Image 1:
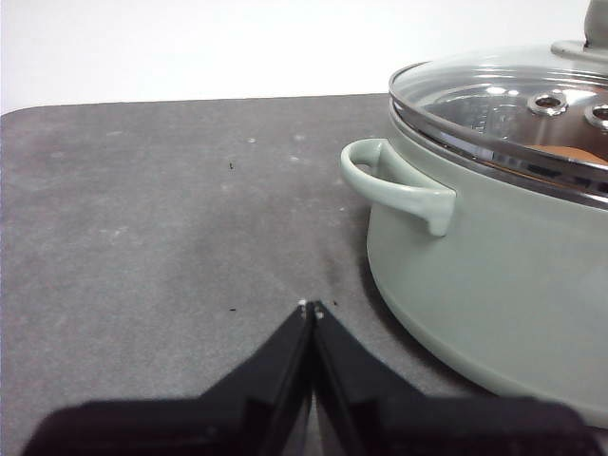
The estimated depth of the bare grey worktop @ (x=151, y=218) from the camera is 40.2 centimetres.
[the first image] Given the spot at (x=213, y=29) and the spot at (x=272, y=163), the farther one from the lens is the spot at (x=213, y=29).
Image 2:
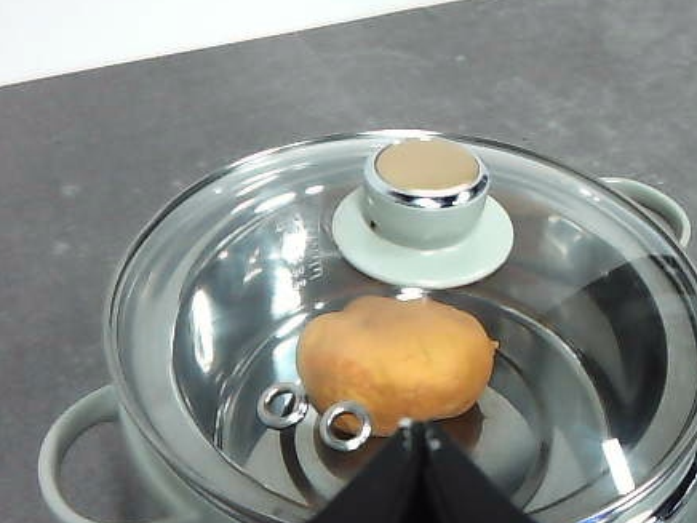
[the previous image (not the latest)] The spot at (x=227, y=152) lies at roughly 53.7 centimetres from the camera.
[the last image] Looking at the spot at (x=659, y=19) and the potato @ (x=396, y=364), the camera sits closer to the potato @ (x=396, y=364).
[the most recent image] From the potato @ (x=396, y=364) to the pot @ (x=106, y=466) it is 19.5 centimetres.
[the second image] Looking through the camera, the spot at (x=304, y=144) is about 37.1 centimetres away.
